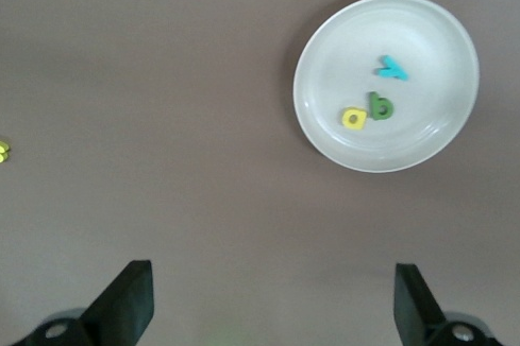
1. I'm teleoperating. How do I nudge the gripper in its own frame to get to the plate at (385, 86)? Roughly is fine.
right: 10 cm, up: 7 cm and forward: 30 cm
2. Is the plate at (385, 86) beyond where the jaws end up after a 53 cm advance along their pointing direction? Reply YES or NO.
NO
